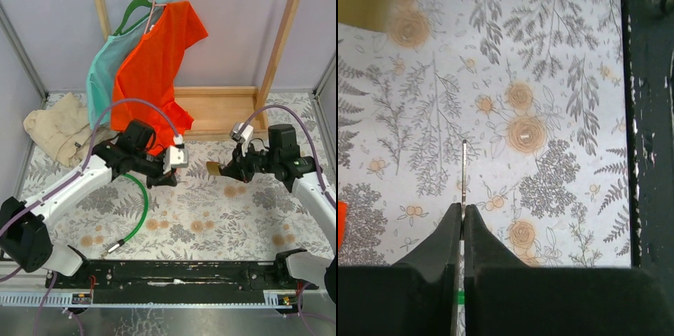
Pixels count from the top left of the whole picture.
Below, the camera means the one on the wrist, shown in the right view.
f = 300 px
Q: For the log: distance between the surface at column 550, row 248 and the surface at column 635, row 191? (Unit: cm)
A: 11.0cm
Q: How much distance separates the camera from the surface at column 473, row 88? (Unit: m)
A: 0.322m
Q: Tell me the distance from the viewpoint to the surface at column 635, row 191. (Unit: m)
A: 0.338m
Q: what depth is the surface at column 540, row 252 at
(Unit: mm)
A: 319mm
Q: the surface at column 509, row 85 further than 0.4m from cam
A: no
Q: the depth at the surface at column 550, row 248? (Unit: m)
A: 0.321m
